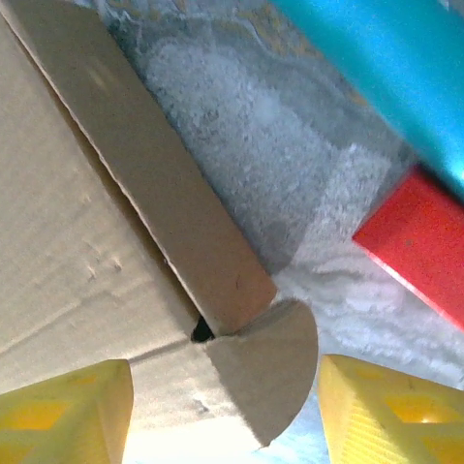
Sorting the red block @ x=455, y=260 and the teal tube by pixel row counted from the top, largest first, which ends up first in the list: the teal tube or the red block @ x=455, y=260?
the red block
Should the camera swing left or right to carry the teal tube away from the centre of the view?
left
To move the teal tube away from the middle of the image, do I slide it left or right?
right
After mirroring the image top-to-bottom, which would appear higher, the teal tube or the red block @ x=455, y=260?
the red block
